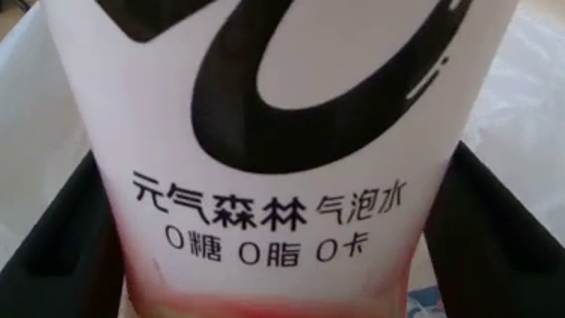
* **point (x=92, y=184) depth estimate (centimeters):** 9.5
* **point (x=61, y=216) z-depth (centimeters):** 8.8
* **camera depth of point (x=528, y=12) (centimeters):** 21.4
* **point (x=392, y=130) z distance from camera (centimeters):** 6.6
